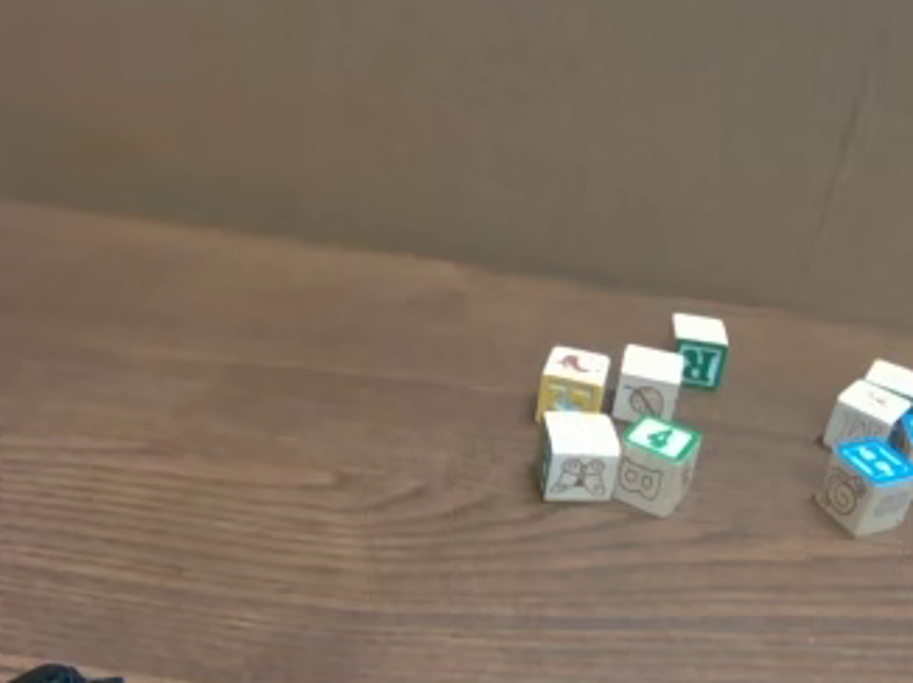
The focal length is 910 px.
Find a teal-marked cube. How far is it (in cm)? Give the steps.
Location: (698, 331)
Opposite edges: (700, 317), (700, 387)
Size in pixels = 387 - 317 = 70 px
Real size ~ 3.9 cm
Distance from the camera = focal length * real size / size in pixels = 910 * 3.9 / 70 = 50.7 cm
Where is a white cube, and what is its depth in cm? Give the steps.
Location: (581, 457)
Opposite edges: (581, 412), (581, 499)
Size in pixels = 499 - 412 = 87 px
Real size ~ 3.8 cm
Distance from the camera = focal length * real size / size in pixels = 910 * 3.8 / 87 = 39.7 cm
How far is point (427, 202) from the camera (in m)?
0.622
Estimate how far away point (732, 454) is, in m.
0.457
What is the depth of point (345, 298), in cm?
55.2
